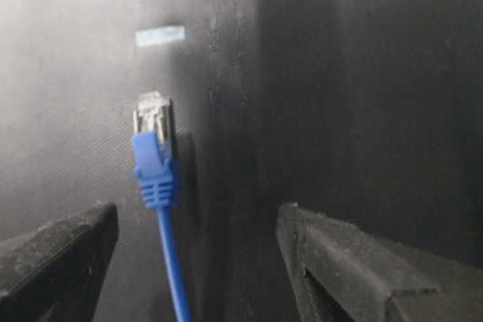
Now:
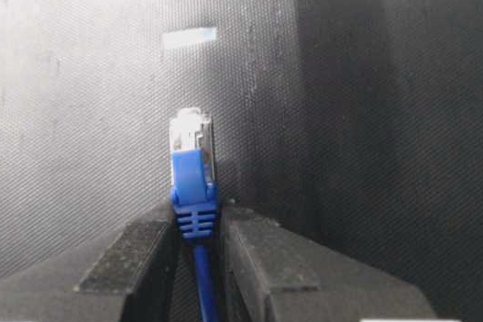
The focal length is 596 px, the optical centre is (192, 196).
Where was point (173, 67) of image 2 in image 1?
[145, 63]
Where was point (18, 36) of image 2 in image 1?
[3, 32]
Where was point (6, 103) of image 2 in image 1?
out of view
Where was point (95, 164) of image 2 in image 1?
[76, 152]
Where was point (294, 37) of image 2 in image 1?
[253, 36]
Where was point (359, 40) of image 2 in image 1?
[311, 40]
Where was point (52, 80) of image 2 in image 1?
[35, 74]
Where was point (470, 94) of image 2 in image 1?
[406, 90]
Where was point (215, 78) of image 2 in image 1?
[183, 74]
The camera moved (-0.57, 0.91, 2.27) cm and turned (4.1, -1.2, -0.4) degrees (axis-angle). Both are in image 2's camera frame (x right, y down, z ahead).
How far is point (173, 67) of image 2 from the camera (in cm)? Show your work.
Match in image 1: (145, 63)
Lens distortion: small
Without the rotation = (145, 63) rotated by (-4.1, 1.2, 0.4) degrees = (159, 107)
Disparity in y = 107 - 67 = 40 px
Pixels from centre = 107 - 196 = -89 px
Depth = (focal length * move down - pixels from centre * move ahead) / disparity = (596 * 0.91 - (-89) * 2.27) / 40 = (542.36 - (-202.03)) / 40 = 744.39 / 40 = 18.6 cm
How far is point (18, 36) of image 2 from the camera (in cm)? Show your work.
Match in image 1: (3, 32)
Lens distortion: small
Without the rotation = (3, 32) rotated by (-4.1, 1.2, 0.4) degrees = (21, 77)
Disparity in y = 77 - 36 = 41 px
Pixels from centre = 77 - 196 = -119 px
Depth = (focal length * move down - pixels from centre * move ahead) / disparity = (596 * 0.91 - (-119) * 2.27) / 41 = (542.36 - (-270.13)) / 41 = 812.49 / 41 = 19.8 cm
